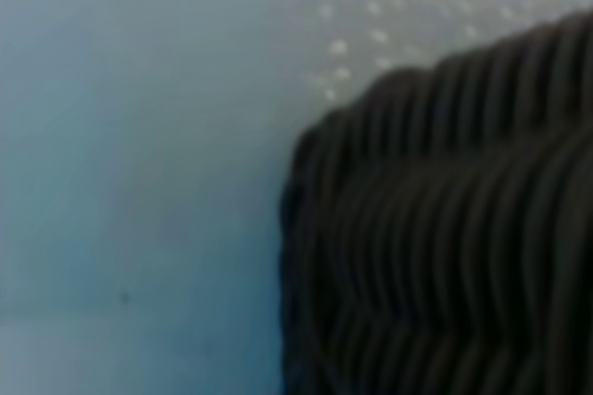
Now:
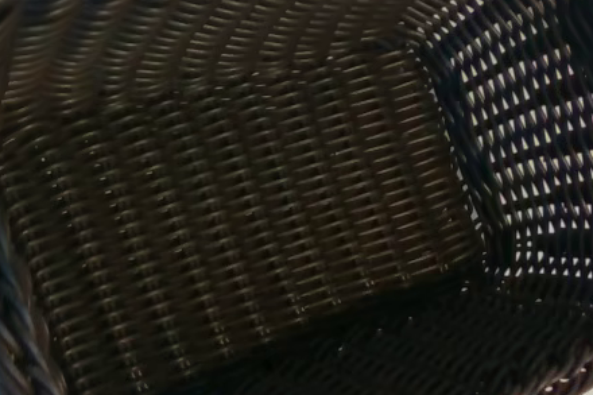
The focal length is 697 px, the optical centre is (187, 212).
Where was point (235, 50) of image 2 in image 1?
out of view
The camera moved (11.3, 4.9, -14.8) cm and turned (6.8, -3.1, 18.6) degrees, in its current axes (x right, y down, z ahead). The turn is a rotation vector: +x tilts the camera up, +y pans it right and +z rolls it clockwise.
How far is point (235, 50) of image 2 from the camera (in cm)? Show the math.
In image 1: out of view, so can't triangulate
Depth by eye: about 27.0 cm
